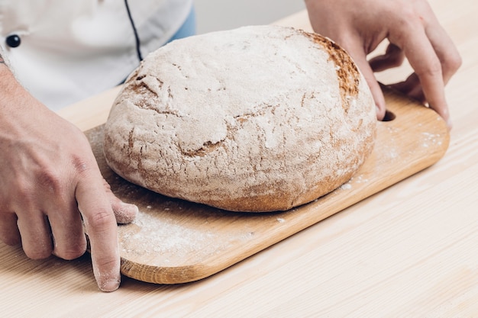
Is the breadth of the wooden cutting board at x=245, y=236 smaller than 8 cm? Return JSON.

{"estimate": false}

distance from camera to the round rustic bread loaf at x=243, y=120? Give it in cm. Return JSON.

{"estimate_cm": 85}

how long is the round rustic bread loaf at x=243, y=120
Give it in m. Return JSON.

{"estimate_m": 0.25}

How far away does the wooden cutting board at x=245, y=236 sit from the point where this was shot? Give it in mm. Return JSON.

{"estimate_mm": 841}

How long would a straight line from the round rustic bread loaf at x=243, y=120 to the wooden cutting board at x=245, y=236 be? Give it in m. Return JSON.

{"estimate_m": 0.11}

